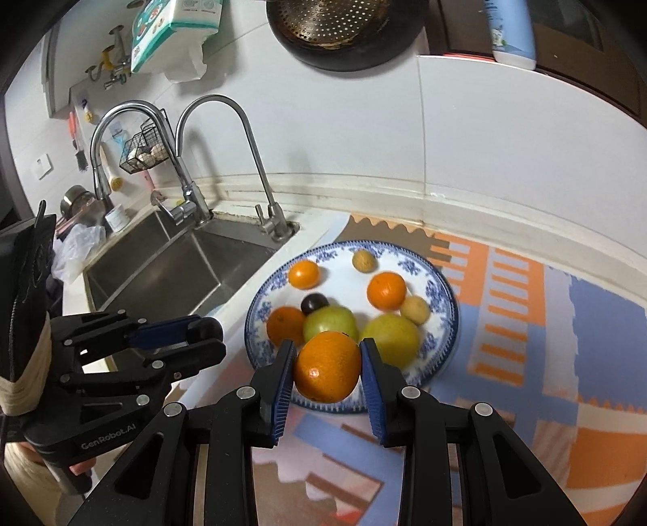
Query: Does the orange fruit seen at (x=326, y=370) measure less than 0.51 in from side to side? (Y/N)
Result: N
Query: What's the as-the-crow-flies distance from the orange fruit seen at (x=326, y=370) to the yellow-green fruit seen at (x=396, y=336)?
Result: Around 3.6 in
Query: Depth of the plate from the viewer?
Result: Around 11.1 in
